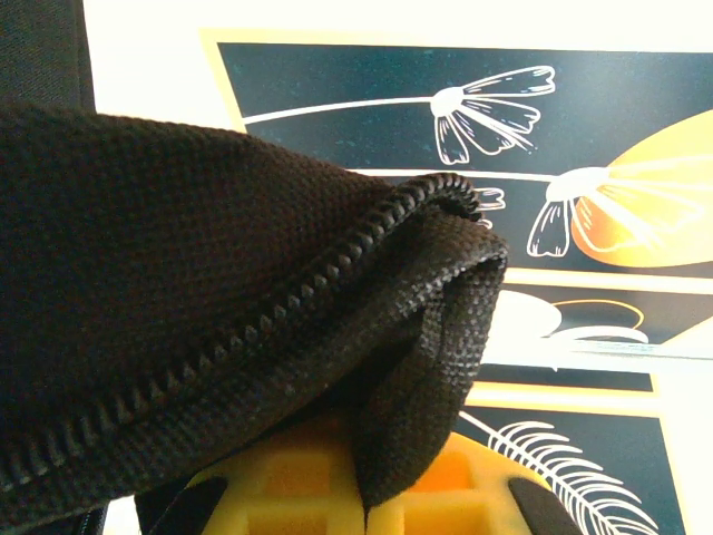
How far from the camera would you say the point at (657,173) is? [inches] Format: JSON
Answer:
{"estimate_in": 15.1}
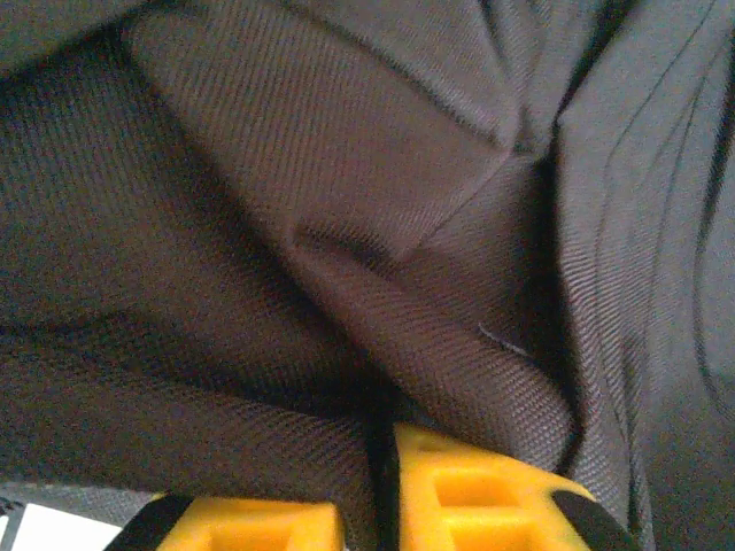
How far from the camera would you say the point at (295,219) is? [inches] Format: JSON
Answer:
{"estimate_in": 3.0}
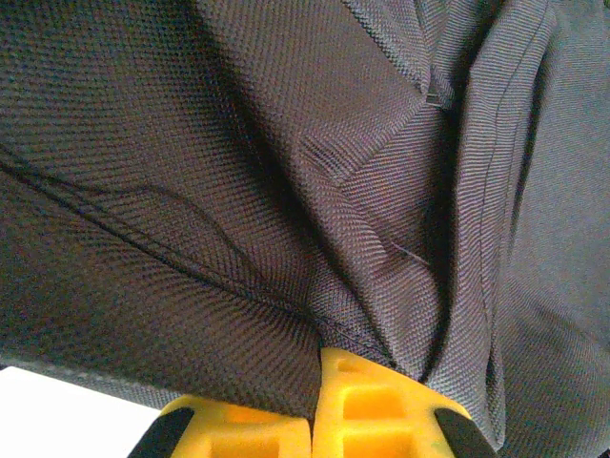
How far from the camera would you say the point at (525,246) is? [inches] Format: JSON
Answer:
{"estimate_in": 6.9}
